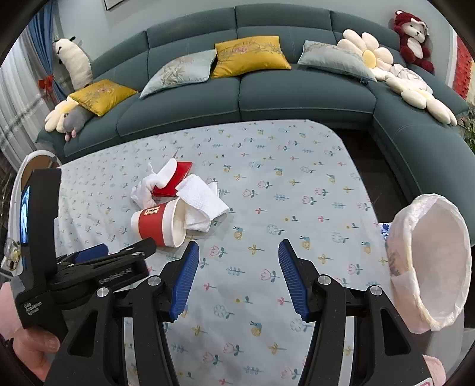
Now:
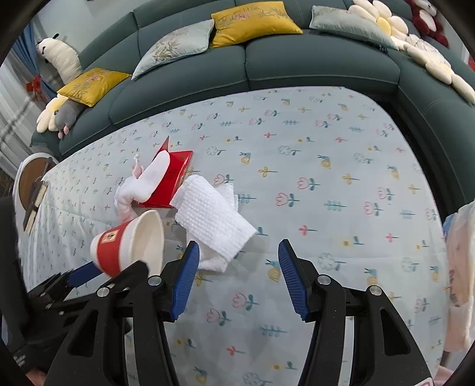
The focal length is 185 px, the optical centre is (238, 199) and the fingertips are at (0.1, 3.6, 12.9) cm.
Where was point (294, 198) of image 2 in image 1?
[254, 192]
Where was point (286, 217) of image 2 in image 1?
[248, 203]
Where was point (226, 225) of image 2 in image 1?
[210, 202]
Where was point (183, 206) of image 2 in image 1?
[185, 189]
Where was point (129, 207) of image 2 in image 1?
[150, 192]
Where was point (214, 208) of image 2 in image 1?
[205, 193]
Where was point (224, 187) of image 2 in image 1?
[211, 184]
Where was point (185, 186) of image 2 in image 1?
[188, 179]
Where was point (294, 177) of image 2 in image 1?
[256, 180]
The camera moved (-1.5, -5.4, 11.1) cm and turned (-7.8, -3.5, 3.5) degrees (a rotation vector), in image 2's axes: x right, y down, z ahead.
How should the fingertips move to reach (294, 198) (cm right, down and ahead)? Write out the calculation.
Match in image 1: (254, 192)
Lens distortion: small
Without the rotation = (254, 192) rotated by (7.8, 3.5, -3.5) degrees = (265, 165)
Disparity in y = 165 − 198 = -33 px
Pixels from centre = 165 − 199 = -34 px
Depth = (focal length × move down − pixels from centre × move ahead) ÷ disparity = (185 × (-5.4) − (-34) × 11.1) ÷ (-33) = (-999 − (-377.4)) ÷ (-33) = -621.6 ÷ (-33) = 18.8 cm
Right of the camera ≈ 5.9 cm
Down from the camera ≈ -0.1 cm
Offset = (right, down, depth) − fingertips = (5.9, -0.1, 18.8) − (0.1, 3.6, 12.9) = (5.8, -3.7, 5.9) cm
Between the fingers? no
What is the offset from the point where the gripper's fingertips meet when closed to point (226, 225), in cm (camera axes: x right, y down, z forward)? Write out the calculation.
Match in image 1: (210, 202)
Lens distortion: small
Without the rotation = (210, 202) rotated by (7.8, 3.5, -3.5) degrees = (221, 178)
Disparity in y = 178 − 225 = -47 px
Pixels from centre = 178 − 199 = -21 px
Depth = (focal length × move down − pixels from centre × move ahead) ÷ disparity = (185 × (-5.4) − (-21) × 11.1) ÷ (-47) = (-999 − (-233.1)) ÷ (-47) = -765.9 ÷ (-47) = 16.3 cm
Right of the camera = (x − centre x) × depth ÷ focal length = (226 − 238) × 16.3 ÷ 185 = -1.1 cm
Down from the camera = (y − centre y) × depth ÷ focal length = (225 − 199) × 16.3 ÷ 185 = 2.3 cm
Offset = (right, down, depth) − fingertips = (-1.1, 2.3, 16.3) − (0.1, 3.6, 12.9) = (-1.2, -1.3, 3.4) cm
Between the fingers? no
